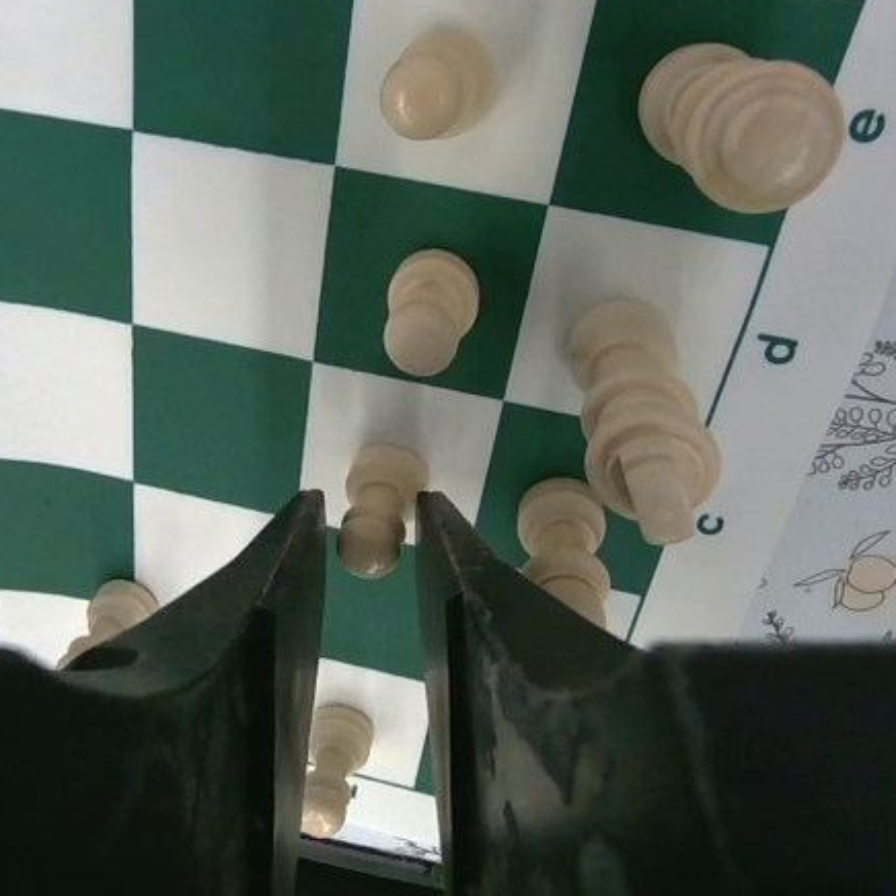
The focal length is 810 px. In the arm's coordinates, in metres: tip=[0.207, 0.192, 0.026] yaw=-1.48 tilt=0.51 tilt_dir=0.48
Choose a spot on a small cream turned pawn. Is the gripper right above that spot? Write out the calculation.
Small cream turned pawn: pixel (383, 475)
Going straight down, the gripper lands at: (364, 516)
Gap right in the image ≈ 0.001 m
Gap up in the image ≈ 0.004 m
Image right, in the arm's axes = (cos(yaw), sin(yaw)) = (cos(-1.48), sin(-1.48)) = (0.091, -0.996)
Image up, in the arm's axes = (-sin(yaw), cos(yaw)) = (0.996, 0.091)
Move = gap right × image right + gap up × image up = 0.001 × (0.091, -0.996) + 0.004 × (0.996, 0.091) = (0.004, -0.001) m
New position = tip + move = (0.207, 0.192) + (0.004, -0.001) = (0.211, 0.191) m
Distance to move = √(0.004² + (-0.001)²) = 0.004 m
Lined up (within 0.02 m)? 0.004 < 0.02, so yes
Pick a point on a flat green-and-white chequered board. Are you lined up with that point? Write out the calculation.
Flat green-and-white chequered board: pixel (40, 179)
Going straight down, the gripper lands at: (364, 516)
Gap right in the image ≈ -0.064 m
Gap up in the image ≈ 0.058 m
Image right, in the arm's axes = (cos(yaw), sin(yaw)) = (cos(-1.48), sin(-1.48)) = (0.091, -0.996)
Image up, in the arm's axes = (-sin(yaw), cos(yaw)) = (0.996, 0.091)
Move = gap right × image right + gap up × image up = -0.064 × (0.091, -0.996) + 0.058 × (0.996, 0.091) = (0.052, 0.069) m
New position = tip + move = (0.207, 0.192) + (0.052, 0.069) = (0.259, 0.261) m
Distance to move = √(0.052² + 0.069²) = 0.086 m
Lined up (within 0.02 m)? 0.086 ≥ 0.02, so no
